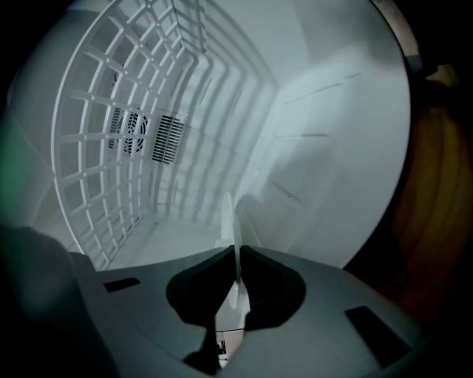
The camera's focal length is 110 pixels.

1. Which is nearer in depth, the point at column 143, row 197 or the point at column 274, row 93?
the point at column 274, row 93
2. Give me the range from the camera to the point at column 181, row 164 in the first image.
19.7 cm
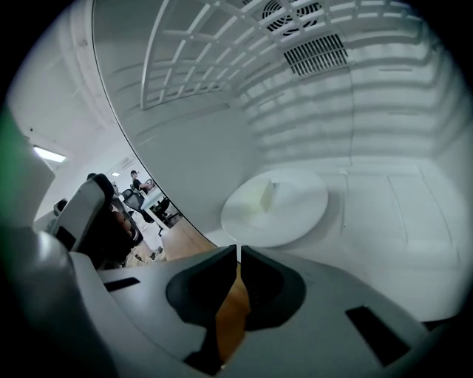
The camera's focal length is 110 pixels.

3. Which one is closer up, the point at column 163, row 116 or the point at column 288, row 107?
the point at column 163, row 116
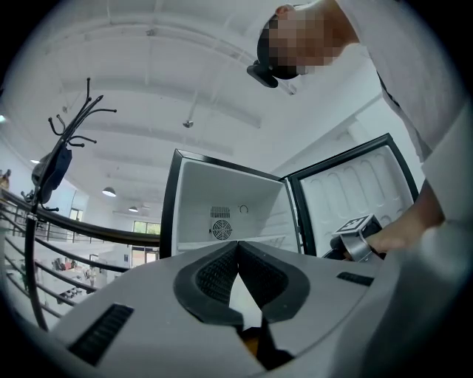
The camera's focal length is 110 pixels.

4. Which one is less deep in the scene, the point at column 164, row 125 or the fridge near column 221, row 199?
the fridge near column 221, row 199
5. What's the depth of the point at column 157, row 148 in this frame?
312.0 cm
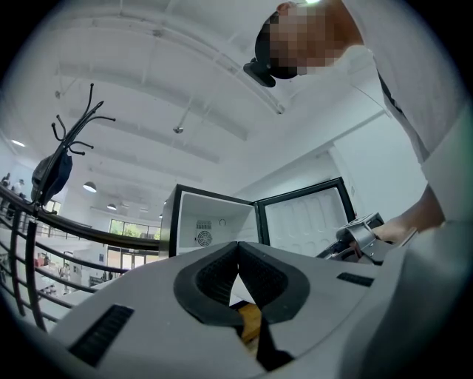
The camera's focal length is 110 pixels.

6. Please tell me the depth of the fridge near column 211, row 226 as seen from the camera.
68.2 cm
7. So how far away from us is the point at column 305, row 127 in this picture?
203.5 cm
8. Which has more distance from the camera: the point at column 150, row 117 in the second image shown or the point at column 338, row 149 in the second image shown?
the point at column 338, row 149 in the second image shown
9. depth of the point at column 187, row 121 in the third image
203.1 cm
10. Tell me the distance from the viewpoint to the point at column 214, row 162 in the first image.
20.3 cm
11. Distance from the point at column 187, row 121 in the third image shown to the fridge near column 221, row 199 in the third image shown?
233.5 cm
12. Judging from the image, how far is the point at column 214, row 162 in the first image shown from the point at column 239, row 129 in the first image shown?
7.5 cm
